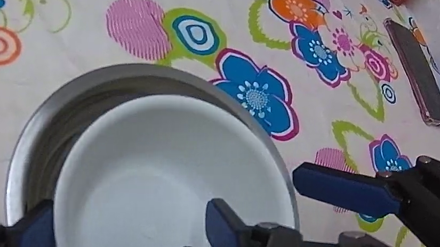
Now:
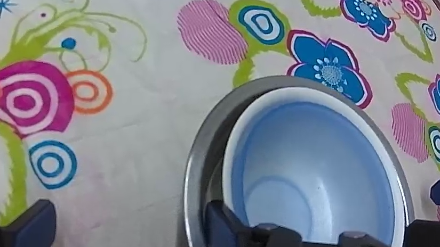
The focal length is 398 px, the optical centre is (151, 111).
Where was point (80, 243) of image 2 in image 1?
out of view
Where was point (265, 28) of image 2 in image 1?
[198, 39]
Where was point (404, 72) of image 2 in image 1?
[345, 121]
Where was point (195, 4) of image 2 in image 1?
[132, 0]
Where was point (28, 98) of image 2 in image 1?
out of view
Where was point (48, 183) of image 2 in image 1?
out of view
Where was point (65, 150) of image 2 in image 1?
out of view
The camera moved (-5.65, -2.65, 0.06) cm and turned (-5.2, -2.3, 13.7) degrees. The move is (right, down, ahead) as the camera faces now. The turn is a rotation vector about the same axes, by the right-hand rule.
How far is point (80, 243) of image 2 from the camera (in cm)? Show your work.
In image 1: out of view, so can't triangulate
Estimated depth ≈ 18.5 cm
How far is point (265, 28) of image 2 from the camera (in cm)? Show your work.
In image 1: (198, 39)
Lens distortion: too large to triangulate
Estimated depth ≈ 28.8 cm
